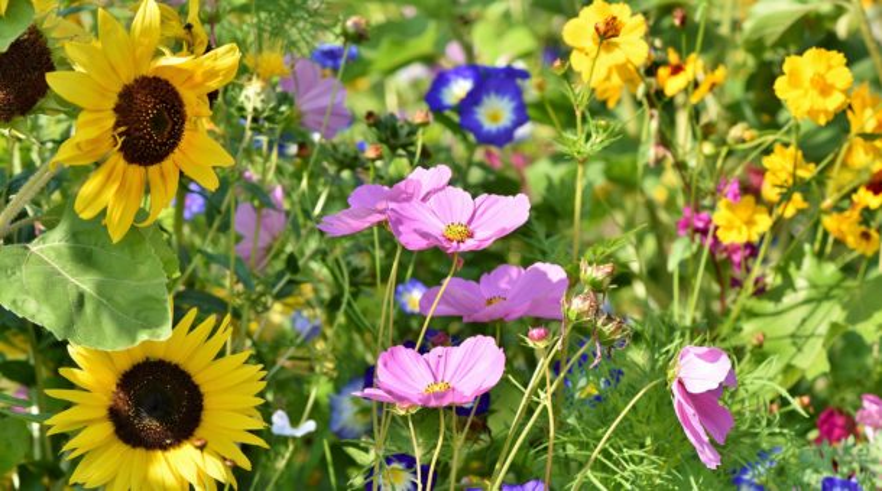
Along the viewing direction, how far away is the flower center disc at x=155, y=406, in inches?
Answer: 41.5 inches
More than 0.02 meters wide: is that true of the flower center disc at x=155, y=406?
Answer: yes
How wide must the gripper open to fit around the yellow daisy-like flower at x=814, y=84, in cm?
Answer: 4.1 centimeters
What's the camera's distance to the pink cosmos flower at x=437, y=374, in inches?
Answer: 39.8 inches
